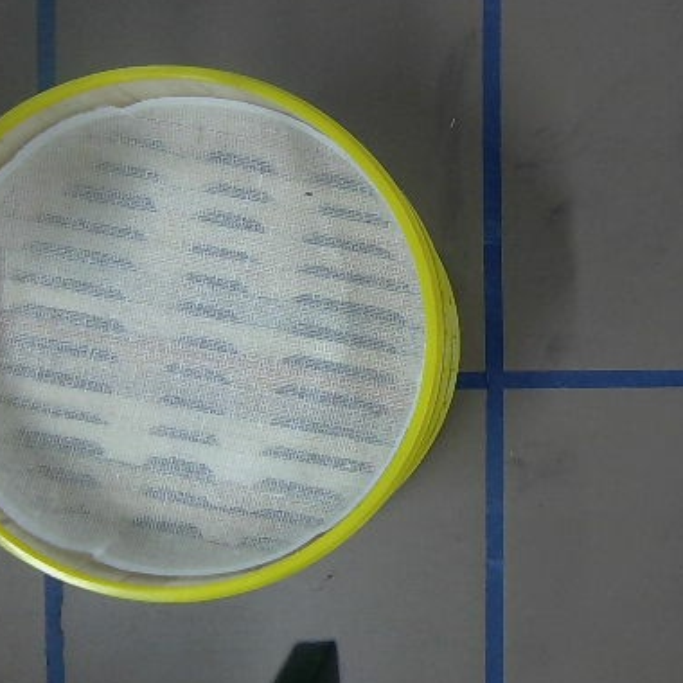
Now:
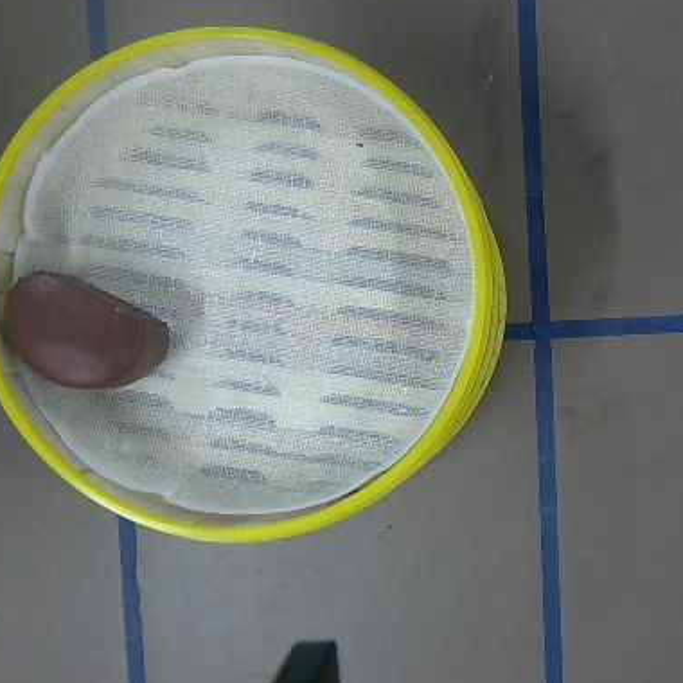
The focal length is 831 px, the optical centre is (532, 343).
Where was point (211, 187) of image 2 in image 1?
[155, 228]
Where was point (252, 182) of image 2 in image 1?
[199, 224]
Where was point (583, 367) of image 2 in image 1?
[535, 419]
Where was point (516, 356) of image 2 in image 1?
[467, 406]
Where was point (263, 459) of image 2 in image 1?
[200, 512]
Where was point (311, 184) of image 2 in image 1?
[260, 228]
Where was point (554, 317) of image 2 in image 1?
[508, 367]
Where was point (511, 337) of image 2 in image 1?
[463, 385]
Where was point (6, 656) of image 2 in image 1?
out of view
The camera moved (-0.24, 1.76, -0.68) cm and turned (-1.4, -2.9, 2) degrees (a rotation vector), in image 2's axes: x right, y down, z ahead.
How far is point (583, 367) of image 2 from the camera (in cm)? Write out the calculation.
In image 1: (535, 419)
Lens distortion: small
Corrected for the turn = (535, 419) rotated by (1.4, 2.9, -2) degrees = (579, 398)
Parallax in y = 398 - 367 = 31 px
Pixels from centre = 398 - 343 = 55 px
Depth = (focal length * move down - pixels from centre * move ahead) / parallax = (831 * 1.76 - 55 * (-0.68)) / 31 = (1462.56 - (-37.4)) / 31 = 1499.96 / 31 = 48.4 cm
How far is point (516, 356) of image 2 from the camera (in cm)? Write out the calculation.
In image 1: (467, 406)
Lens distortion: small
Corrected for the turn = (467, 406) rotated by (1.4, 2.9, -2) degrees = (511, 387)
Parallax in y = 387 - 356 = 31 px
Pixels from centre = 387 - 343 = 44 px
Depth = (focal length * move down - pixels from centre * move ahead) / parallax = (831 * 1.76 - 44 * (-0.68)) / 31 = (1462.56 - (-29.92)) / 31 = 1492.48 / 31 = 48.1 cm
